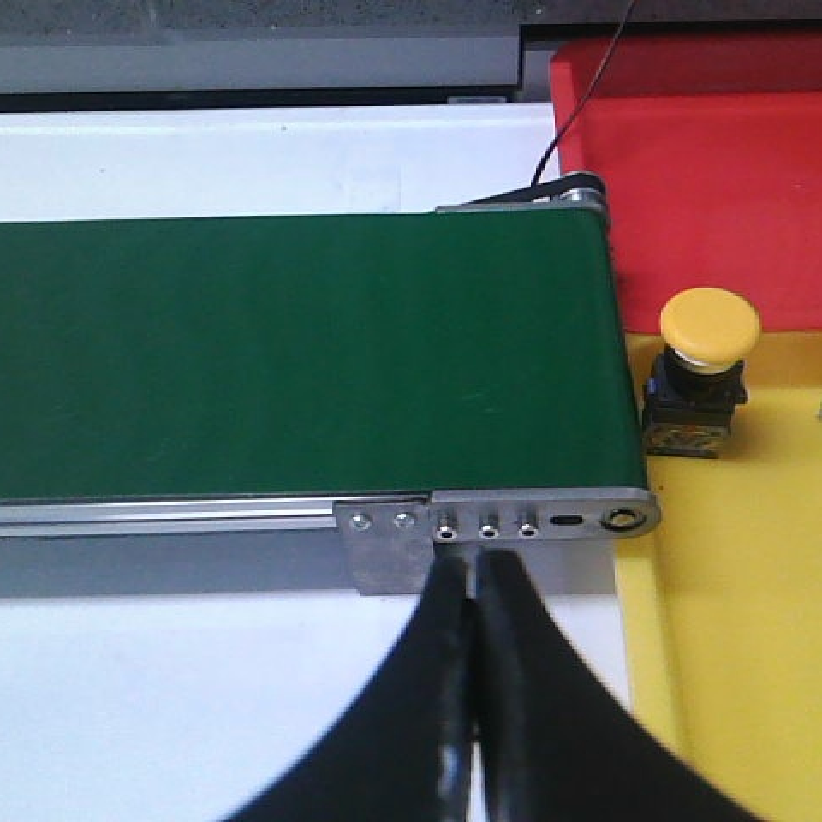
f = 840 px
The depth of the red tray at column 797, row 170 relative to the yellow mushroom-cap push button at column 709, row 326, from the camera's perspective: farther.
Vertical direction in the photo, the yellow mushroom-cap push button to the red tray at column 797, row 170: up.
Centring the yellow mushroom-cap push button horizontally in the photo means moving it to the left.
